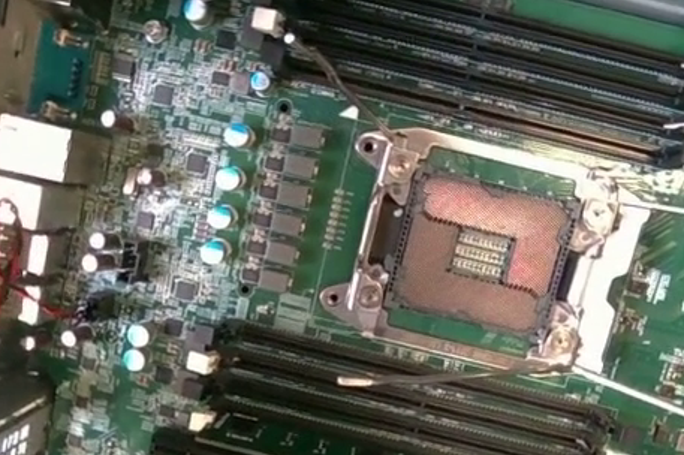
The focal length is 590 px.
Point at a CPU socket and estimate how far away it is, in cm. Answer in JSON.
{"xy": [499, 259], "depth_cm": 21.2}
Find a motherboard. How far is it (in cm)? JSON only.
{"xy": [368, 181], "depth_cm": 21.1}
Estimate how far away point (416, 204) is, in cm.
20.7
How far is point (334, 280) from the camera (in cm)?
21.6
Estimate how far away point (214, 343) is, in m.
0.204
